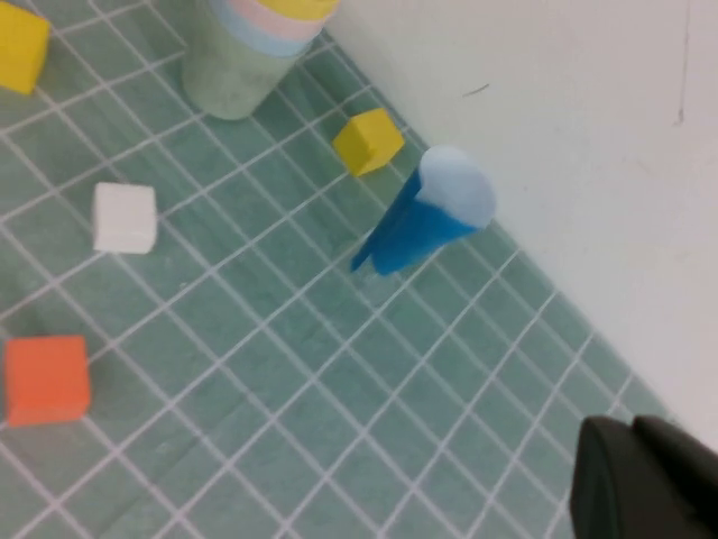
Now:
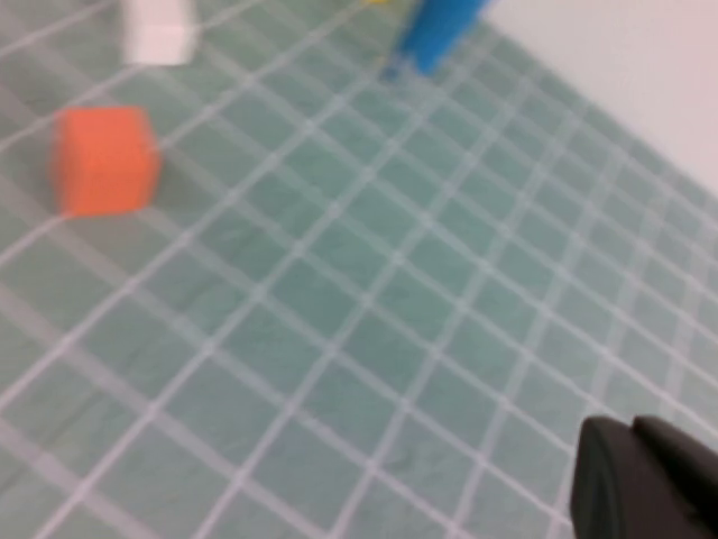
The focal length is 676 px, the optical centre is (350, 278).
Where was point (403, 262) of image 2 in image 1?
[327, 485]
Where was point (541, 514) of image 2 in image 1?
out of view
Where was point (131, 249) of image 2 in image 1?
[63, 465]
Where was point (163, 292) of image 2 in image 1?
[81, 514]
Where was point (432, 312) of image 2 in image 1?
out of view
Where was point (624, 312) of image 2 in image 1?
out of view
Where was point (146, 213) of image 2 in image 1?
[87, 424]
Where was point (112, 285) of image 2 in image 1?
[35, 504]
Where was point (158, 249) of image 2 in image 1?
[89, 465]
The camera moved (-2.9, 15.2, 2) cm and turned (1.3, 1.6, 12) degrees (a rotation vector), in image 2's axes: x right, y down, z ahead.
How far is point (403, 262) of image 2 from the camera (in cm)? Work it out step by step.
Match in image 1: (327, 485)
Lens distortion: small
With the camera's turn undone = (327, 485) rotated by (-1.3, -1.6, -12) degrees = (353, 504)
Shift in y = 504 - 262 = 242 px
Pixels from centre = 504 - 278 = 226 px
Depth = (focal length · move down - pixels from centre · move ahead) / shift = (676 · 15.2 - 226 · 2) / 242 = (10275.2 - 452) / 242 = 9823.2 / 242 = 40.6 cm
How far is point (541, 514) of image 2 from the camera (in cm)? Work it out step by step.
Match in image 1: out of view, so can't triangulate
Estimated depth ≈ 35.0 cm
